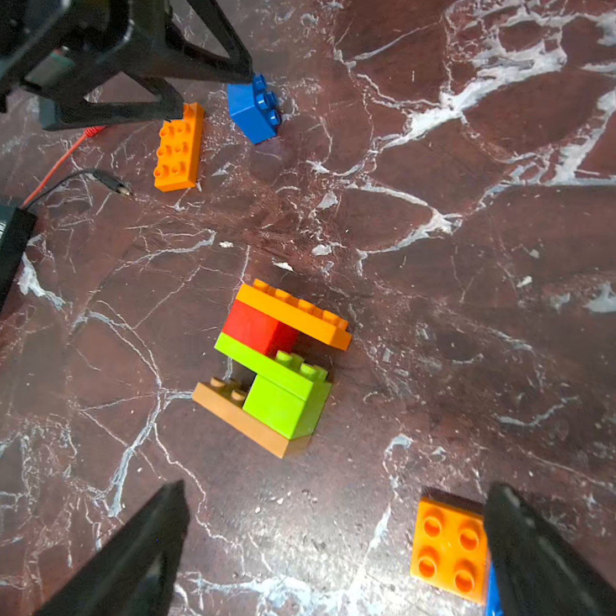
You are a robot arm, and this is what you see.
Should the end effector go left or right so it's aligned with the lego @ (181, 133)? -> left
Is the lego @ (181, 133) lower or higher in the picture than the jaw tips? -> higher
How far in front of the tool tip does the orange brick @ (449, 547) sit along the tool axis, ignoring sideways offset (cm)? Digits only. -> 4.3
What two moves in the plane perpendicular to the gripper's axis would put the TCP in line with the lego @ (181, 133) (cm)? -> left by 11.8, up by 6.0
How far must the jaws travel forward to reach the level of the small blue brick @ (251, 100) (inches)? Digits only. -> 8.2
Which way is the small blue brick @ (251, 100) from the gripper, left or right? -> left
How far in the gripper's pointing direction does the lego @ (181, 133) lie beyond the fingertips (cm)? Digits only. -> 24.2
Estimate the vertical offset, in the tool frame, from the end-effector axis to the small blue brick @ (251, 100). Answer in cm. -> up by 8.2
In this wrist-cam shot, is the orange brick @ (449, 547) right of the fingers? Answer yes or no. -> yes
